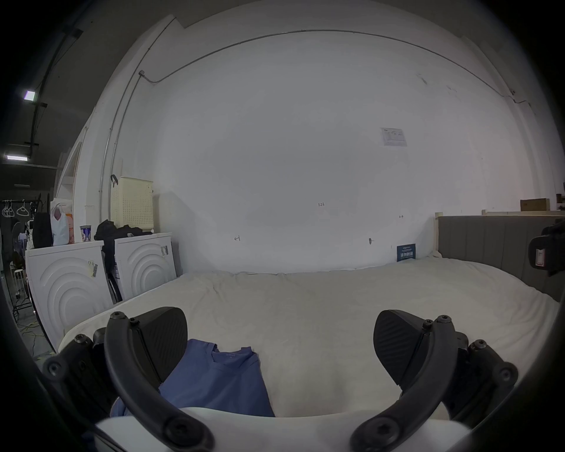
in the picture how much farther away the point at [317, 275] is than the point at [314, 368]
Give it in centimeters. No need to be exact. Answer in JSON.
Answer: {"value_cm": 71}
What margin of depth does the point at [403, 169] have over the point at [384, 286]? Give it in centimeters. No need to be exact. Answer in JSON.
Answer: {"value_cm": 34}
Say the depth of the point at [256, 169]. Give it in centimeters. No need to be exact. Answer in JSON.
Answer: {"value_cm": 122}
the depth at the point at [253, 115]? Give it in centimeters. No need to be exact. Answer in JSON.
Answer: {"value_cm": 120}
Tell me the distance from the camera to the point at [225, 224]. Give it in centimeters. No need to be exact. Answer in JSON.
Answer: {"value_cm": 128}
